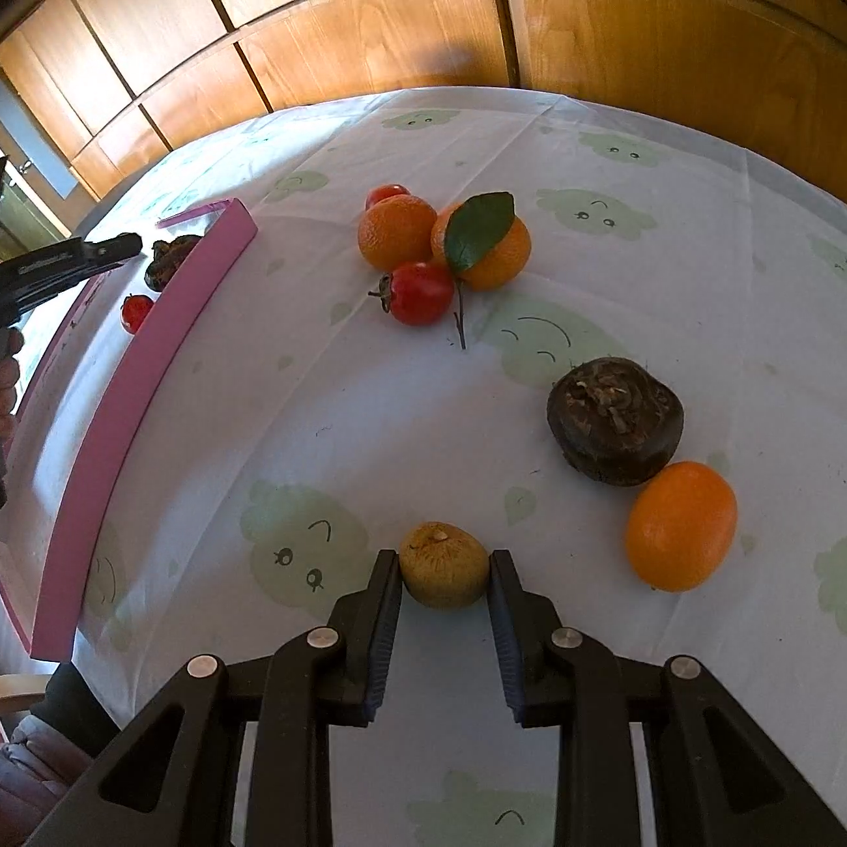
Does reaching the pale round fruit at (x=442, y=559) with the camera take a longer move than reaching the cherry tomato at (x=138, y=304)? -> no
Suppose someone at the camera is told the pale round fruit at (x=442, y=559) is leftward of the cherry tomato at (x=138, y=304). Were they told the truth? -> no
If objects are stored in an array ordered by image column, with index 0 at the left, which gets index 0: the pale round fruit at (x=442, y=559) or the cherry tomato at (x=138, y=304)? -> the cherry tomato
